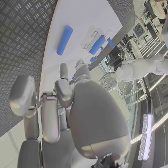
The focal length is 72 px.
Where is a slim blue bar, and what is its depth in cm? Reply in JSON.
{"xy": [64, 39], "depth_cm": 11.3}
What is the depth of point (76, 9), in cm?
9.2
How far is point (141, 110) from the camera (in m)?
1.917
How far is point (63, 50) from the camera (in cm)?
13.1
